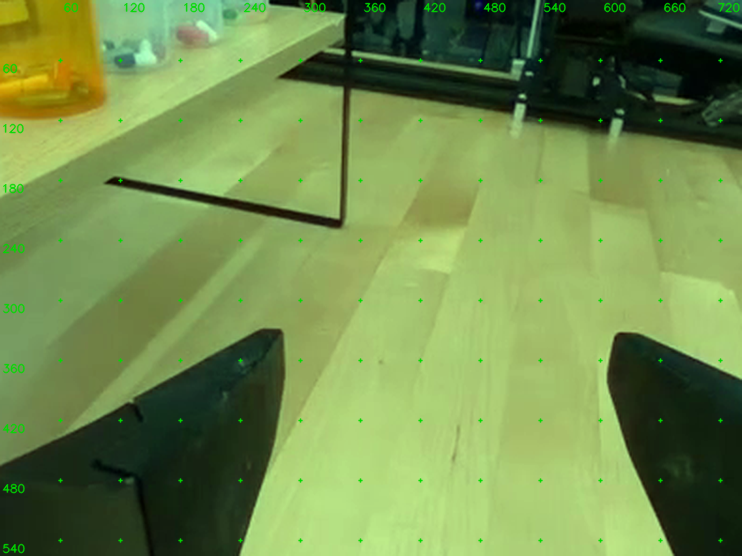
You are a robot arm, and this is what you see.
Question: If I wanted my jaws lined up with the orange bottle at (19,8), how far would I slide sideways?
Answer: 116 millimetres to the left

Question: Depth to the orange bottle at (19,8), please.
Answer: 170 millimetres

